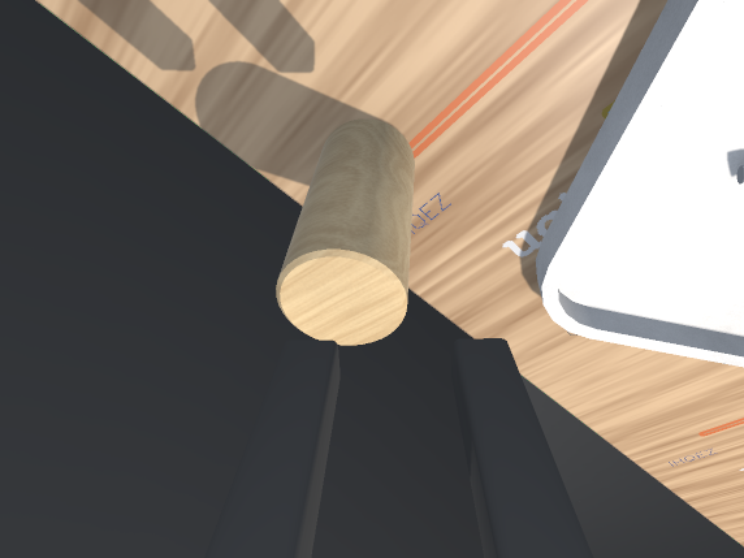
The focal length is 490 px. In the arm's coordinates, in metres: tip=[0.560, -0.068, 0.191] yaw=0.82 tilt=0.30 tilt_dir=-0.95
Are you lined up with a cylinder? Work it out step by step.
Cylinder: pixel (353, 238)
Where the gripper would land: (411, 133)
Gap right in the picture ≈ -0.013 m
Gap up in the picture ≈ 0.006 m, ignoring height (the point only appears below the landing spot because of the viewpoint)
Picture right, in the arm's axes = (cos(yaw), sin(yaw)) = (cos(0.82), sin(0.82)) = (0.682, 0.731)
Picture up, in the arm's axes = (-sin(yaw), cos(yaw)) = (-0.731, 0.682)
Move = gap right × picture right + gap up × picture up = -0.013 × (0.682, 0.731) + 0.006 × (-0.731, 0.682) = (-0.013, -0.005) m
Target = tip + move = (0.560, -0.068) + (-0.013, -0.005) = (0.547, -0.073) m
Length of the move = √((-0.013)² + (-0.005)²) = 0.014 m
Lined up (within 0.02 m)? 0.014 < 0.02, so yes
